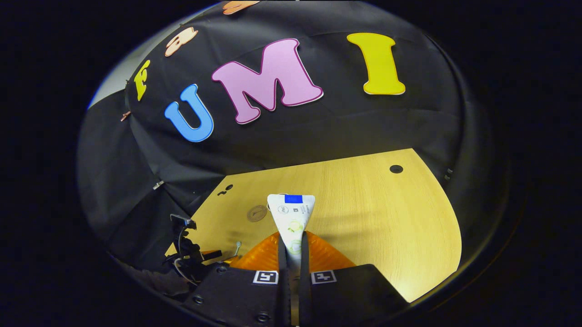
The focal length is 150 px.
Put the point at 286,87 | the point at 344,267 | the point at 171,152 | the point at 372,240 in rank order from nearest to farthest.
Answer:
the point at 344,267
the point at 372,240
the point at 286,87
the point at 171,152

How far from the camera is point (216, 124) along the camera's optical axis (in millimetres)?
573

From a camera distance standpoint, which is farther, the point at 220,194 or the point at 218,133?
the point at 220,194

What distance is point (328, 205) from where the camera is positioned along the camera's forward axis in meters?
0.44

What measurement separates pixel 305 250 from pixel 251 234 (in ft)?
1.35

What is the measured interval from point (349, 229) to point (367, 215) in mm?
68

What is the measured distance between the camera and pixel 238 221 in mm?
514

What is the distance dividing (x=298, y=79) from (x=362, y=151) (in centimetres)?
43.0

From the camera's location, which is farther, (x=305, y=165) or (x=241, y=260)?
(x=305, y=165)

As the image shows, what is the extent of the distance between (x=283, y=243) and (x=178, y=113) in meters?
0.81

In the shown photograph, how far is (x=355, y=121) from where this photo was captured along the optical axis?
49.2 centimetres

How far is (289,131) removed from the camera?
0.57 metres

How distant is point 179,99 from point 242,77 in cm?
36.3

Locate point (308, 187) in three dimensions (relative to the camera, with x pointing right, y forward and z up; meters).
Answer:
(0.067, 0.560, -0.091)

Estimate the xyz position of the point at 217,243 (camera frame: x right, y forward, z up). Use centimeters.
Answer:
(-28.3, 43.0, -32.7)

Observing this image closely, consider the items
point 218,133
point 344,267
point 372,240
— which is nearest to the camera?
point 344,267

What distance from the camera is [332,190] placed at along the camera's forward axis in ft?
1.65

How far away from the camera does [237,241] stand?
41.8 cm

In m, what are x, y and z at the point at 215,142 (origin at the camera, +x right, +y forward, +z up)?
(-0.388, 0.660, 0.141)

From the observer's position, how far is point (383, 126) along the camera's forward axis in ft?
1.57

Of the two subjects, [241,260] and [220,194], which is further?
[220,194]

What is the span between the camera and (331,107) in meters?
0.47

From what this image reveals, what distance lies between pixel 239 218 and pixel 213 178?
0.55m
